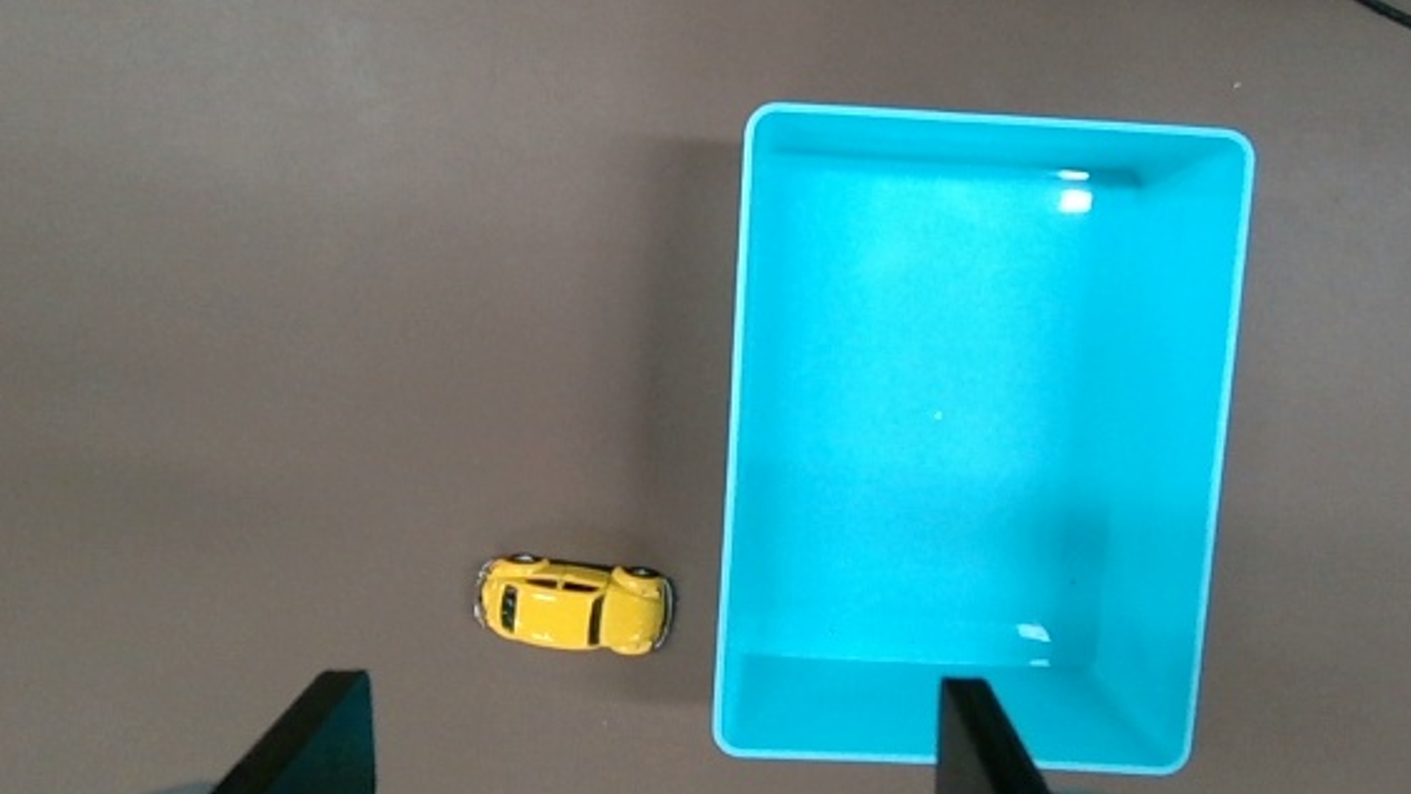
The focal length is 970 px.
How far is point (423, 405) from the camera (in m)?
0.56
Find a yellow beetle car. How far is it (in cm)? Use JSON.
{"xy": [553, 605], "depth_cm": 54.4}
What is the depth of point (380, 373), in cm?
56.2
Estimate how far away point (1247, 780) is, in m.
0.59
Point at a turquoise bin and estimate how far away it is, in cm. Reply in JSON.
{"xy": [985, 333], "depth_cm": 56.1}
